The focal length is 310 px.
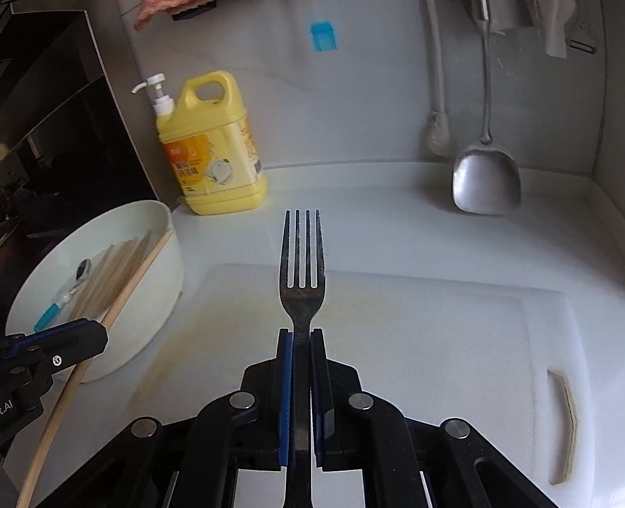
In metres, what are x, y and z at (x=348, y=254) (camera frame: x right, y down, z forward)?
(0.041, 0.000, 0.350)

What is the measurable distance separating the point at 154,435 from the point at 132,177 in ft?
1.759

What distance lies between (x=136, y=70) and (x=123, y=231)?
0.287 metres

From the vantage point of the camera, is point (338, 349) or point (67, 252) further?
point (67, 252)

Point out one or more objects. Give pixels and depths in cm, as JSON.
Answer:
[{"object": "metal fork", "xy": [303, 300], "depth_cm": 14.8}]

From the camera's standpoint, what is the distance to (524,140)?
0.354 meters

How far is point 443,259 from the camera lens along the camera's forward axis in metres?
0.315

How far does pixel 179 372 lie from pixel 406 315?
0.209m

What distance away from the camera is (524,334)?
0.213 m

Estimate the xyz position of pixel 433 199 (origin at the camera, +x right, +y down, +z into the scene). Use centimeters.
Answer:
(17.0, -7.8, 40.9)

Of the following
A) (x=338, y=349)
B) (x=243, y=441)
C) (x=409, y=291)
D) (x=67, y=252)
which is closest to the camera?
(x=243, y=441)

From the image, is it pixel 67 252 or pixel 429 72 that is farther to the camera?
pixel 67 252

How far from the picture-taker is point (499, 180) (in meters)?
0.328

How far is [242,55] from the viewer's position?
0.382 metres

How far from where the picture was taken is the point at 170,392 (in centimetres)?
23.2

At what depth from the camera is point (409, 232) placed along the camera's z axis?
36.1 cm

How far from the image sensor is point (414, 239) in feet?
1.142

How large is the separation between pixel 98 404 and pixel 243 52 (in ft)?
1.607
